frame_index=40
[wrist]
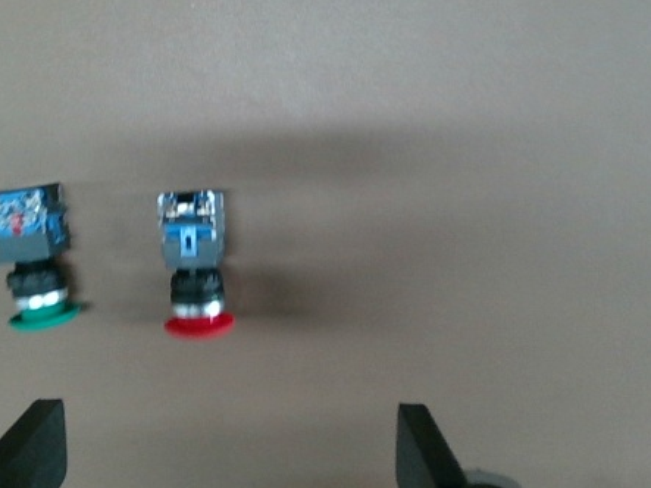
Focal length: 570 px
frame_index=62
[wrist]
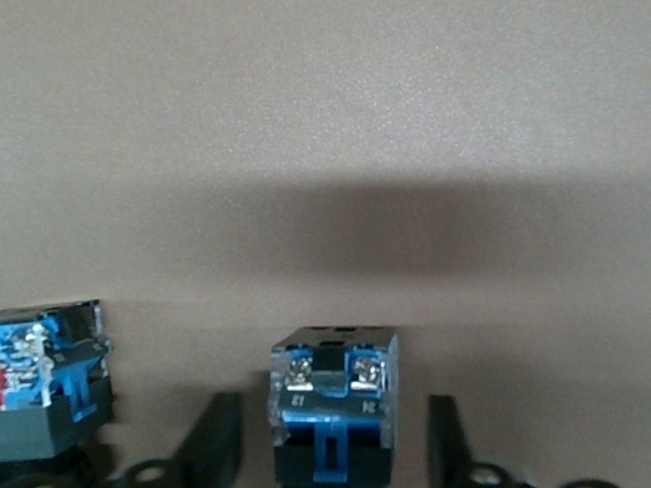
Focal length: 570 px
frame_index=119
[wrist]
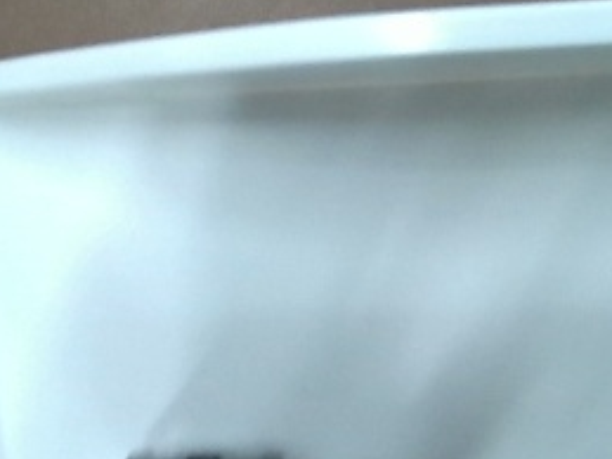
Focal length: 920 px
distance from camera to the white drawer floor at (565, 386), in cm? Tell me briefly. Estimated at 18.4cm.
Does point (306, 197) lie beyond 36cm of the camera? no
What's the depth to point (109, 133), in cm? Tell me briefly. 17.0cm or so.
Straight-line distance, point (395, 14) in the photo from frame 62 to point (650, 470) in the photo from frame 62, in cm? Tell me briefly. It comes to 15.5cm.
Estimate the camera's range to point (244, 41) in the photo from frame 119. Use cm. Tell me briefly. Point (244, 41) in the photo from frame 119 sits about 17.0cm away.
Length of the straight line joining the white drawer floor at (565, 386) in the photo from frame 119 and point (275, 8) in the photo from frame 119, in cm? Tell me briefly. Best guess: 16.9cm.
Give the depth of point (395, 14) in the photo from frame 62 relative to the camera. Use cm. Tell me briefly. It's about 16.1cm away.
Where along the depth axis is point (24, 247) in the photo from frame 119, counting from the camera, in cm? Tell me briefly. About 17.3cm.
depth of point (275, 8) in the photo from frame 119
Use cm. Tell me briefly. 30.3cm.
